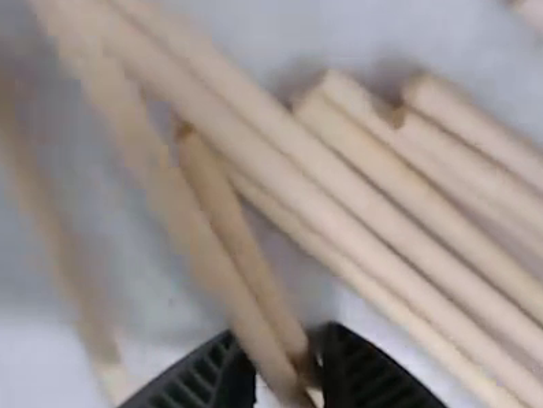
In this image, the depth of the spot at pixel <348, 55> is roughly 91 mm.
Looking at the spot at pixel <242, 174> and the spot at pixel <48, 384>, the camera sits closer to the spot at pixel <242, 174>.
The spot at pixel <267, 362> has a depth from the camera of 114 mm.
